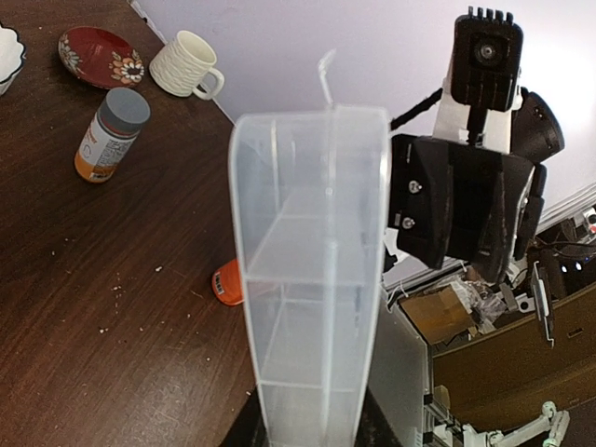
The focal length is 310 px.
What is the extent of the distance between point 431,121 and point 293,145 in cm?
61.0

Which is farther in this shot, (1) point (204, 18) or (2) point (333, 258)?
(1) point (204, 18)

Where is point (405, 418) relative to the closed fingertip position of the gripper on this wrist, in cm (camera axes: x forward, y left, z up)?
(49.6, -21.8, -35.8)

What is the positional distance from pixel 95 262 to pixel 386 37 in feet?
1.94

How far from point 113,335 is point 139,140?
27.2 centimetres

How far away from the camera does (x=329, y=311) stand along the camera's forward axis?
0.05m

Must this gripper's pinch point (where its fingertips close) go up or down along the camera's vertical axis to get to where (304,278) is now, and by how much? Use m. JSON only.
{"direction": "up", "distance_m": 0.046}

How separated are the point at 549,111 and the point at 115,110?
1.223ft

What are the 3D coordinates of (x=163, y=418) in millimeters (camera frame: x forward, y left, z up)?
(251, 142, -184)

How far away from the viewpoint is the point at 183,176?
432 mm

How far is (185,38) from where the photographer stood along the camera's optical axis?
459 mm

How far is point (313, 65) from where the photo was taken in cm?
56.6

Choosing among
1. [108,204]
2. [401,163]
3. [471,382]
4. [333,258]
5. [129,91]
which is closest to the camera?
[333,258]

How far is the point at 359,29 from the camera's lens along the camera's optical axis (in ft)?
1.67

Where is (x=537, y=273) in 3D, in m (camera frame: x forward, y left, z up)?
(0.543, -0.495, -0.087)

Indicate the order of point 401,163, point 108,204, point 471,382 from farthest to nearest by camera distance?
point 471,382 > point 108,204 > point 401,163

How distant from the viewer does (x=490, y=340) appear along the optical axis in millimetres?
2521

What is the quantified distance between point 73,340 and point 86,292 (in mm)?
50

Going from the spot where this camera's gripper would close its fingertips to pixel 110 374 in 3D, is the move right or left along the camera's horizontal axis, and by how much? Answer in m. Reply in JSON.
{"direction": "left", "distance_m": 0.184}

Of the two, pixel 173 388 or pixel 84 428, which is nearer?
pixel 84 428

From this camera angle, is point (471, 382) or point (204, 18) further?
point (471, 382)

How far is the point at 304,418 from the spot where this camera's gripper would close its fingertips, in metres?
0.04

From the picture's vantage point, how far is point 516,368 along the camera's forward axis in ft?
6.93

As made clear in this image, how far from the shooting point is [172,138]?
1.460 feet

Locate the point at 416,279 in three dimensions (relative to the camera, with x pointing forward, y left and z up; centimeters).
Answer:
(77.4, -28.6, -12.2)

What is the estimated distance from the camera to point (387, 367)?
63.2 centimetres

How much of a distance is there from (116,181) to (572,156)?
0.85 meters
